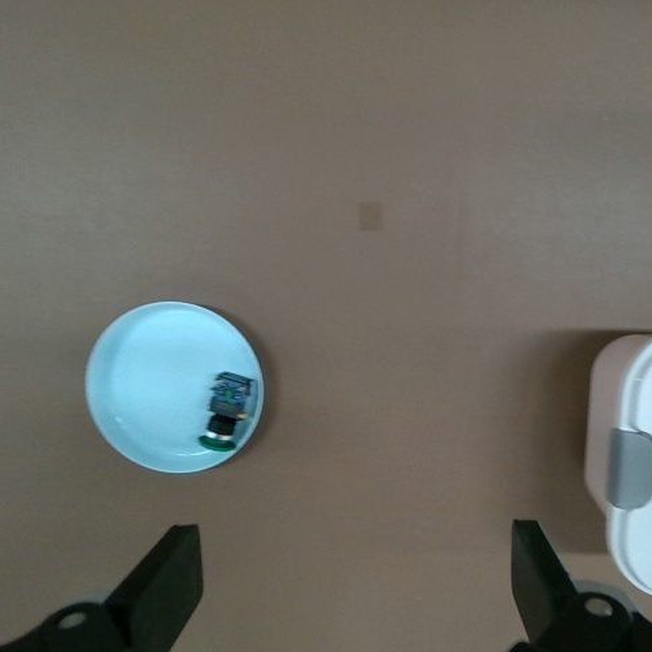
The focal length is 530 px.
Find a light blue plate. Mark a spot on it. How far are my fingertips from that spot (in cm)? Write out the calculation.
Where the fingertips would meet: pixel (359, 531), depth: about 16.4 cm
Light blue plate: pixel (158, 359), depth: about 56.8 cm
Forward = object depth - fingertip depth = 56.8 - 16.4 = 40.4 cm
Right of the fingertips: about -24.4 cm
Down from the fingertips: about -3.3 cm
Straight-line distance = sqrt(forward^2 + right^2 + down^2) = sqrt(40.4^2 + (-24.4)^2 + (-3.3)^2) = 47.3 cm
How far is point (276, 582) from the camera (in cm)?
60.0
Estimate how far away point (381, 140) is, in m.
0.55
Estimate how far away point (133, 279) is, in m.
0.56
